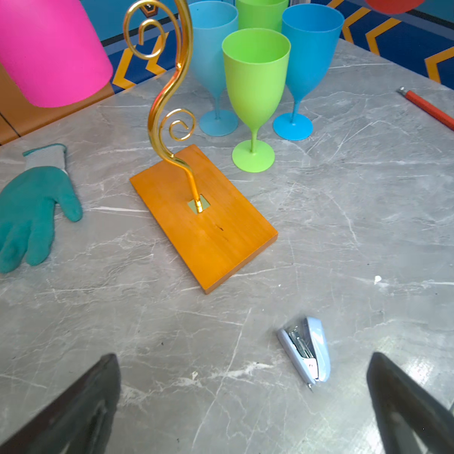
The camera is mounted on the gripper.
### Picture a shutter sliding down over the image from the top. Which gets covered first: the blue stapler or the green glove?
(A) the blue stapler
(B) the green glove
(B) the green glove

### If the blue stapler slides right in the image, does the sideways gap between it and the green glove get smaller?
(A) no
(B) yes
(A) no

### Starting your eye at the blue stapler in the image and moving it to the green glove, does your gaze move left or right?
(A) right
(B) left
(B) left

